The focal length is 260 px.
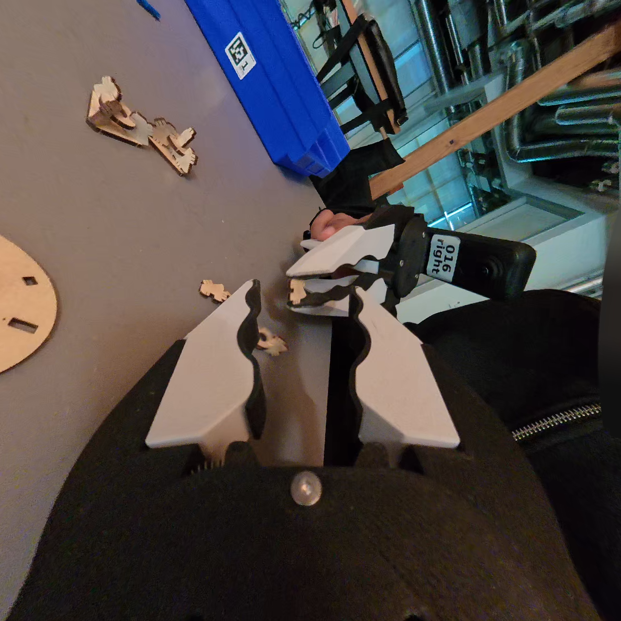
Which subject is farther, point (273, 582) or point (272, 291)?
point (272, 291)

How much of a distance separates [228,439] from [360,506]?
0.116 feet

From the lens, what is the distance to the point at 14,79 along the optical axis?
0.112m

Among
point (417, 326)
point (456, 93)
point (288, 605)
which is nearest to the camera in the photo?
point (288, 605)

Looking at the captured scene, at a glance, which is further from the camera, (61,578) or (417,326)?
(417,326)

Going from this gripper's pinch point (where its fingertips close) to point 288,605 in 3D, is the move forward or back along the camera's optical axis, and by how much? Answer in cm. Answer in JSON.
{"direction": "back", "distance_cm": 11.5}

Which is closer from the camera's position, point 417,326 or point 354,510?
point 354,510

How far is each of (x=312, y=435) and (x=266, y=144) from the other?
1.284 feet

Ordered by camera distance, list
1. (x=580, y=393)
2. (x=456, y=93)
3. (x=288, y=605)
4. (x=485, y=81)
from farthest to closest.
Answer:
(x=456, y=93)
(x=485, y=81)
(x=580, y=393)
(x=288, y=605)

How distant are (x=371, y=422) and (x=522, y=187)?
15.420ft

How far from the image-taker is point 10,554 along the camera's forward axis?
63 millimetres

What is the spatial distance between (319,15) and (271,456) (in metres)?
2.061

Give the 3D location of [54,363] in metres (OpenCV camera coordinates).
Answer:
(-0.083, 0.017, 0.085)

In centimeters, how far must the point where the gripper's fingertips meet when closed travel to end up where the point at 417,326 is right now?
24.4

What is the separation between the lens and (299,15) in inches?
96.26

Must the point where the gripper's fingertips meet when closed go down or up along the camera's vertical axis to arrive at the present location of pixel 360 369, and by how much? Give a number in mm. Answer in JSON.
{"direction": "down", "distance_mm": 33}

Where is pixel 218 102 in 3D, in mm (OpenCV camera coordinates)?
(-107, -242, 303)

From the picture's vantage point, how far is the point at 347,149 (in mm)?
525

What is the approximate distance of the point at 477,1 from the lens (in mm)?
3485

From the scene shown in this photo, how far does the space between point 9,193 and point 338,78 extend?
5.754ft

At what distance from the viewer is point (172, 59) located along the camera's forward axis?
0.807ft

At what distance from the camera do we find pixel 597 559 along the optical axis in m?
0.133

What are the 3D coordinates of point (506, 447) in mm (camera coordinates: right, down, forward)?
(46, 32, 61)

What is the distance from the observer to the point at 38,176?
0.104 metres

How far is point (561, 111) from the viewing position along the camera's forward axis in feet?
7.537

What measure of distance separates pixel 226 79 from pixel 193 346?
1.442 ft

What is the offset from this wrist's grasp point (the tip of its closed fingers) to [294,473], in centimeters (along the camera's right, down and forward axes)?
(-0.3, 4.7, -10.0)
